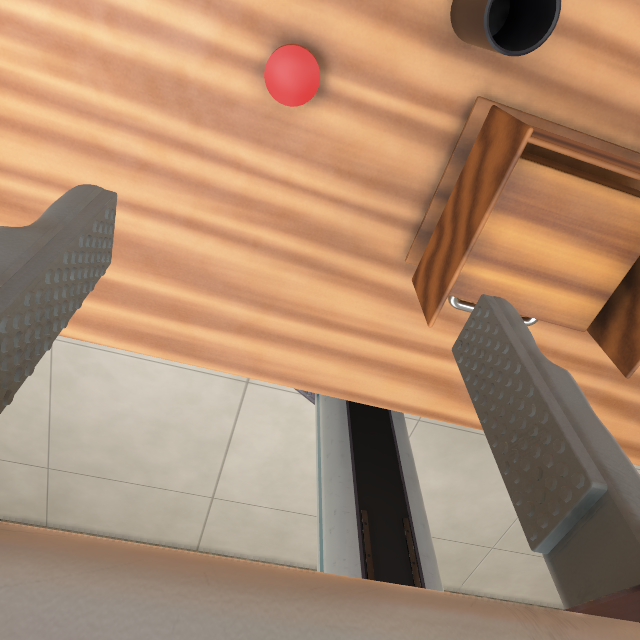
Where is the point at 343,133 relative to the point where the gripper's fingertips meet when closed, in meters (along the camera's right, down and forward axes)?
(0.026, -0.151, 0.295)

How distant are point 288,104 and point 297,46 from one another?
42mm

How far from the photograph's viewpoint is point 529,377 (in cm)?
11.7

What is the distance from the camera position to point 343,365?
580 mm

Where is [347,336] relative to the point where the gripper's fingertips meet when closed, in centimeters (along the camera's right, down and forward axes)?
(3.6, 3.0, 41.3)

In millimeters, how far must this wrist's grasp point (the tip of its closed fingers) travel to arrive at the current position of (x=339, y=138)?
333

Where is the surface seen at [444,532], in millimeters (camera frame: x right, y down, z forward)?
(513, 876, 2076)

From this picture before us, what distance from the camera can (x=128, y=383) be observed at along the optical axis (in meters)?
1.618

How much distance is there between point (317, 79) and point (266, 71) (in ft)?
0.132

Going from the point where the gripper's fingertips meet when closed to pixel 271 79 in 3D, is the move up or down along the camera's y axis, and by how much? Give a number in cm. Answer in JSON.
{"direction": "up", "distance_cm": 17.7}

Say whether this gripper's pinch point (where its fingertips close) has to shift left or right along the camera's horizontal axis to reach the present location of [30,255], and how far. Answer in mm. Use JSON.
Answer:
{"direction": "left", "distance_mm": 49}

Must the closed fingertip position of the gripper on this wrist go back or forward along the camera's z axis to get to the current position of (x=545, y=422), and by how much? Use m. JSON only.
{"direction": "back", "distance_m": 0.038}

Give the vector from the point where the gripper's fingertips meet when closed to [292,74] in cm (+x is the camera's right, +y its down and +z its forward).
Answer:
(-1.6, -17.9, 24.5)

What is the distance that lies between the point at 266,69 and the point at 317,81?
4.1 centimetres

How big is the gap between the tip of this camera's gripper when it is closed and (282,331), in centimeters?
41.0

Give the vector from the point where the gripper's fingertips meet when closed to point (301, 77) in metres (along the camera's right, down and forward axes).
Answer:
(-0.009, -0.177, 0.247)

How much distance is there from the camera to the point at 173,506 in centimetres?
195.5

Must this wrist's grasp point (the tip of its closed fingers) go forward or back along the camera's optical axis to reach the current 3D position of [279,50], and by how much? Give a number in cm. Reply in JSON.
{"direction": "forward", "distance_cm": 23.9}

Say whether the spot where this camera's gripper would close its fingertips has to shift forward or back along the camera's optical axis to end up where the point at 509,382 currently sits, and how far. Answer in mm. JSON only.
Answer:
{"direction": "back", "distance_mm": 22}

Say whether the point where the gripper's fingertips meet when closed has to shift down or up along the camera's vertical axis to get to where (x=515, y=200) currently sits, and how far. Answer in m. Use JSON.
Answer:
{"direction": "up", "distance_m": 0.084}
